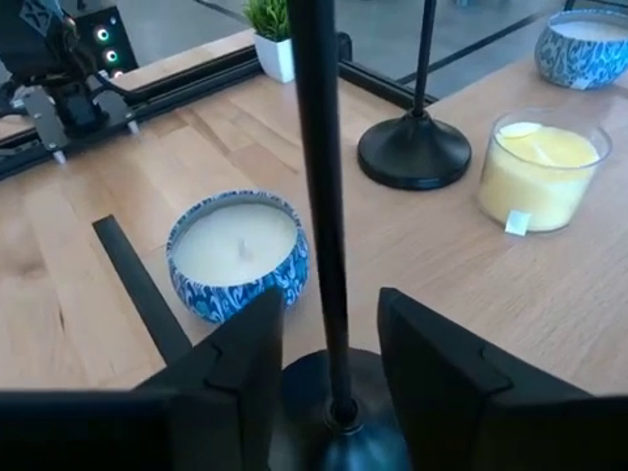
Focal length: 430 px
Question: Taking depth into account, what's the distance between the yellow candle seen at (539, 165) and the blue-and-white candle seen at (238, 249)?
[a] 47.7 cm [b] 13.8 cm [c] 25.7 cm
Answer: b

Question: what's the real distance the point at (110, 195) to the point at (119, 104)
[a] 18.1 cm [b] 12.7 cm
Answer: a

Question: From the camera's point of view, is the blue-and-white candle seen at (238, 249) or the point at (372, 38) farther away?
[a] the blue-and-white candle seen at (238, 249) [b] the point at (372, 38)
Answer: b

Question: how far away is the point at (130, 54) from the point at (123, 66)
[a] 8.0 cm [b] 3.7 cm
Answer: a

